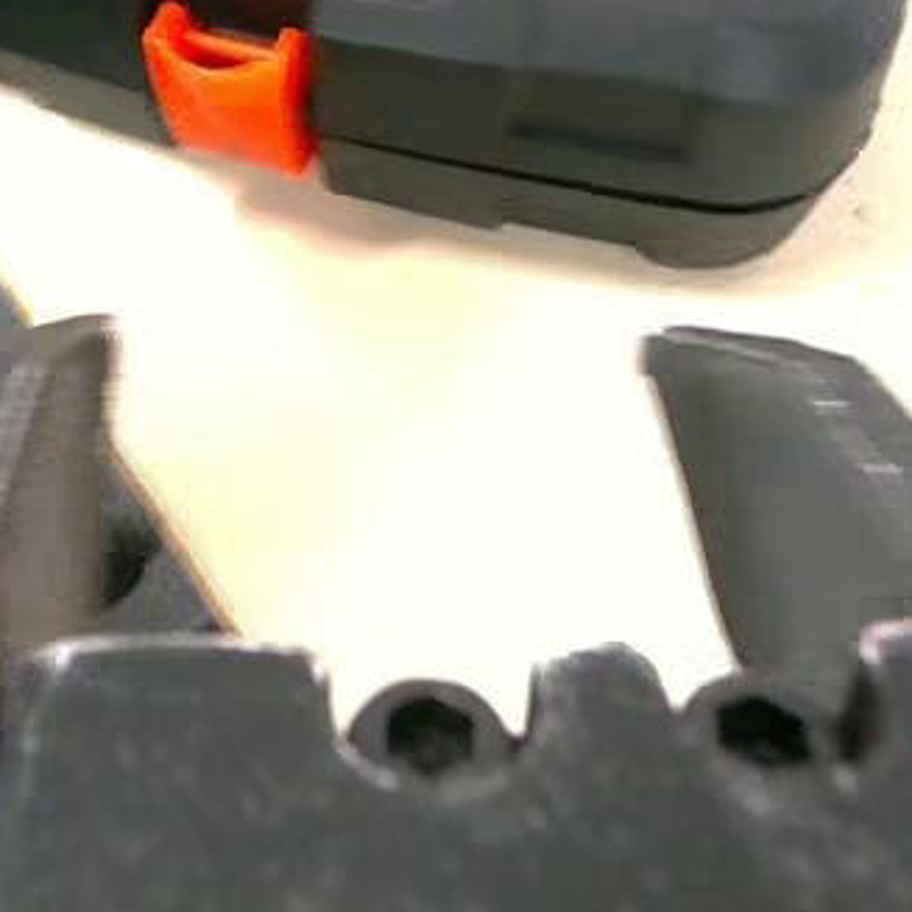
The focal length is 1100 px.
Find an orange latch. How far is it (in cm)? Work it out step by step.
Location: (227, 90)
Opposite edges: (150, 69), (305, 104)
Size in the image = sqrt((305 - 150)^2 + (104 - 69)^2) = 159 px
Real size: about 3.0 cm
Depth = focal length * real size / size in the image = 1100 * 3.0 / 159 = 20.8 cm
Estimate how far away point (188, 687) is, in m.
0.061
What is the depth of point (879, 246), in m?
0.233
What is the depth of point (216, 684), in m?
0.061
